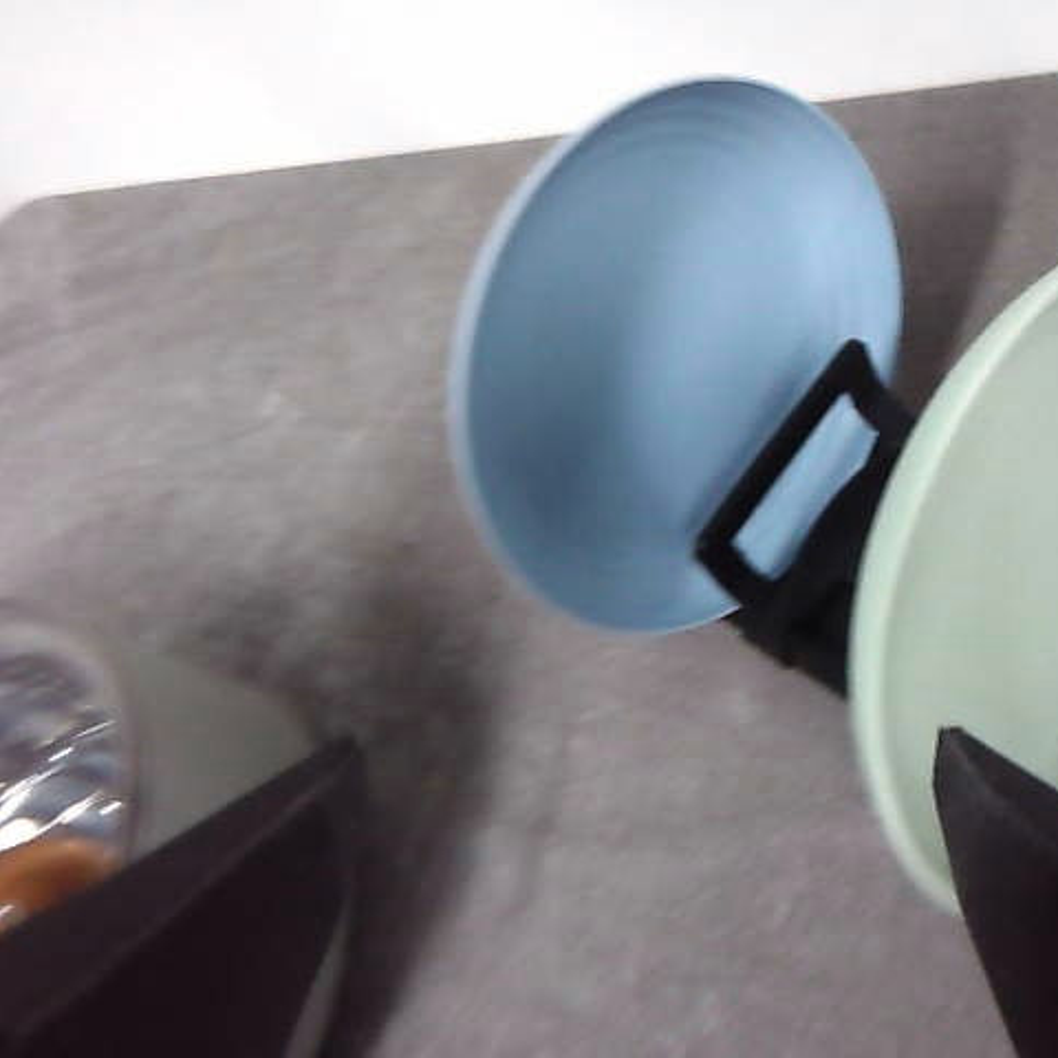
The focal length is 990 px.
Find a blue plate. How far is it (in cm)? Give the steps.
Position in the image: (693, 252)
Opposite edges: (512, 568), (817, 109)
Size in pixels = sqrt((817 - 512)**2 + (568 - 109)**2) = 551 px
Physical size ~ 19.1 cm
Distance from the camera = focal length * physical size / size in pixels = 990 * 19.1 / 551 = 34.3 cm
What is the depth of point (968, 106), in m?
0.515
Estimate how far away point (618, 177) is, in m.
0.331
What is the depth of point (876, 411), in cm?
40.6
